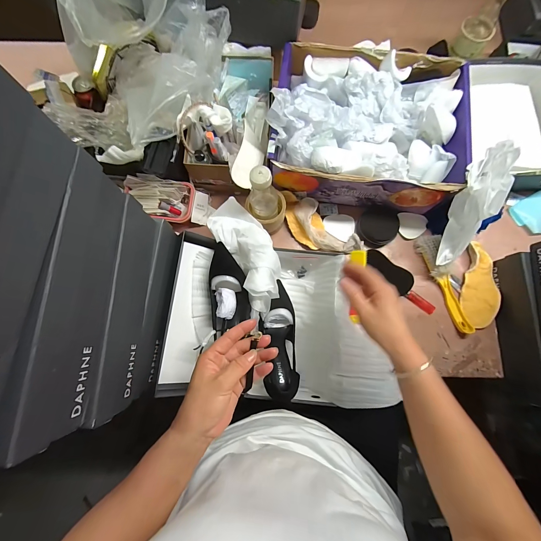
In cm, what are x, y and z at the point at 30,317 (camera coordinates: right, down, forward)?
(-21.5, 4.2, 23.2)

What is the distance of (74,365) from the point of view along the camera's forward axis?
27.8 centimetres

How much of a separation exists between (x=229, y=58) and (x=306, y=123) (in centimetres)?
30.4

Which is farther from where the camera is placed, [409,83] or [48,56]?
[48,56]

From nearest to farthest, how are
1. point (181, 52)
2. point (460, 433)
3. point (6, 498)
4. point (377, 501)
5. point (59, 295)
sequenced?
point (59, 295) < point (460, 433) < point (377, 501) < point (181, 52) < point (6, 498)

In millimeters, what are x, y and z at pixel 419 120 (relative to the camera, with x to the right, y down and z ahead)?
(333, -336, 580)

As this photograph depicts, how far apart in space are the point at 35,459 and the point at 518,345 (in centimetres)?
186.6

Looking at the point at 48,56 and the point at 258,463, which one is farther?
the point at 48,56

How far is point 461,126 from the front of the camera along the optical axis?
53.9 cm

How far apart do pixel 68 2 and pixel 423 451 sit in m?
0.779

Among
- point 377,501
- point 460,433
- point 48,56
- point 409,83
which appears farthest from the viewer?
point 48,56

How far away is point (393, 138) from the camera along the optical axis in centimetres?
59.7

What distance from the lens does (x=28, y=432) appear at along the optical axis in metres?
0.225

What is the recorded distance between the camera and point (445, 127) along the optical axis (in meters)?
0.559

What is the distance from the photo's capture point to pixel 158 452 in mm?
279

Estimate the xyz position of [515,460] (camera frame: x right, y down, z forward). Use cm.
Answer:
(78.8, 61.0, 83.2)

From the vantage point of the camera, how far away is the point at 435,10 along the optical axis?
67.3 centimetres

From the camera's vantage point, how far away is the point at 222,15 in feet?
1.696

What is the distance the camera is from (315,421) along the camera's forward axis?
0.441m

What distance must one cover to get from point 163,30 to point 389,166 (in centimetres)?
55.5

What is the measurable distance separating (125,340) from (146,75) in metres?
0.569

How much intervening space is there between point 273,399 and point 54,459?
144.3 centimetres
